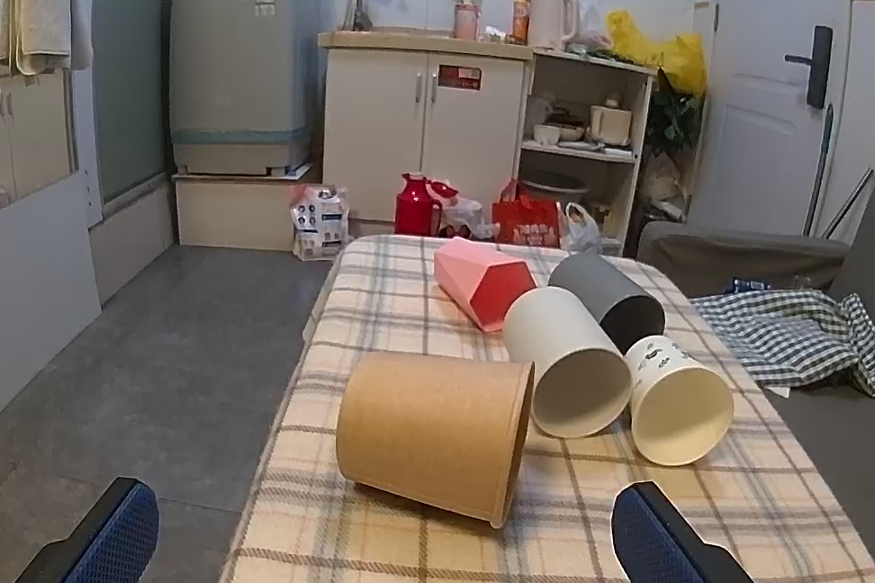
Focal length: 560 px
Operator: Please work out how wide the brown paper cup at 431,432 is. Give it in centimetres.
Robot: Roughly 9.2 cm.
Operator: Camera distance of the white cup at 681,403, in centimetres?
Robot: It's roughly 32.1 cm from the lens.
Operator: How much is the distance from the white cup at 681,403 to the brown paper cup at 431,432, in centimetres?
Robot: approx 18.3 cm
